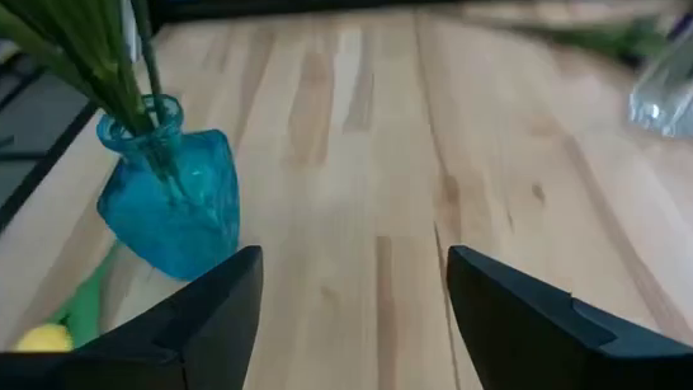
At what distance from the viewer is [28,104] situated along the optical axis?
208.3cm

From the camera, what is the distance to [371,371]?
0.243m

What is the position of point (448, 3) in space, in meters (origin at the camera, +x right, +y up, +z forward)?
(0.143, 0.269, 0.588)

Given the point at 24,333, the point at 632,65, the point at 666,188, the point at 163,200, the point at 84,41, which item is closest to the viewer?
the point at 84,41

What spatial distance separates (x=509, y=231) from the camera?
307mm

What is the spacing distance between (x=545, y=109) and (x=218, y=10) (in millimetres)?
471

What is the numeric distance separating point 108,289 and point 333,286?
0.539ft

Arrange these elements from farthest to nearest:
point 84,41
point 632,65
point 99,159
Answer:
point 632,65, point 99,159, point 84,41

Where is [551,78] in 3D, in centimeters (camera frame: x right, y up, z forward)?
(21.4, 12.2, 44.1)

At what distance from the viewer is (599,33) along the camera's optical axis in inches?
19.10

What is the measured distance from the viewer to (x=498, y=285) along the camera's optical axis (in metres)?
0.087

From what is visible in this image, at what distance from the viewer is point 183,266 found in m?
0.273

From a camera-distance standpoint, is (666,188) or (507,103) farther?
(507,103)

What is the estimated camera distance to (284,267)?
0.298 m

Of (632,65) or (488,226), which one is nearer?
(488,226)

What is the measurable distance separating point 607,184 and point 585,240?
0.212 feet

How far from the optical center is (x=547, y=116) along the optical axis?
0.396 m

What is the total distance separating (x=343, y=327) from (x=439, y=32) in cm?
41.2

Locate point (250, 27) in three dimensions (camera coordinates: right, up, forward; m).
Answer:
(-0.138, 0.241, 0.588)

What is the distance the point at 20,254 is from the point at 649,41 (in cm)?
62.4

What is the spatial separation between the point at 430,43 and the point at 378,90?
0.120 metres

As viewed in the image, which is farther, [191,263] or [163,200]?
[191,263]

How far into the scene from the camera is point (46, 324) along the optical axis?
255 millimetres
